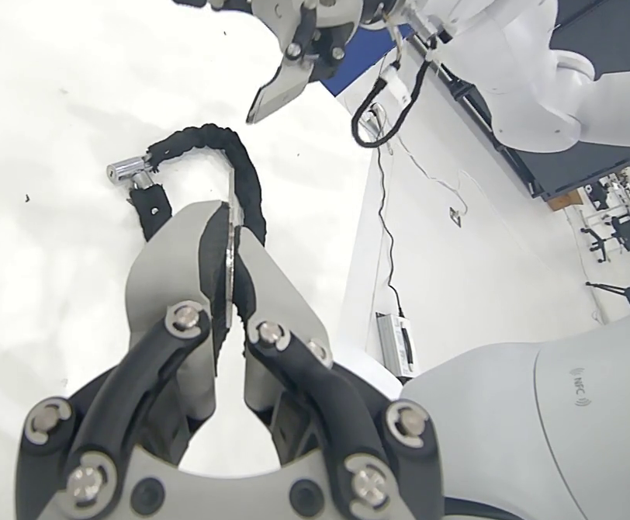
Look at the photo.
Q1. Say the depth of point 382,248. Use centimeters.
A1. 195.9

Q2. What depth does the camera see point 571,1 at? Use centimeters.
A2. 333.1

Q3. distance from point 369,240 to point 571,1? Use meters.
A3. 3.171

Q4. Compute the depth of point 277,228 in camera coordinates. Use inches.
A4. 18.8

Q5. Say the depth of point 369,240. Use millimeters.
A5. 1915

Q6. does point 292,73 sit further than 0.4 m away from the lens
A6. No.

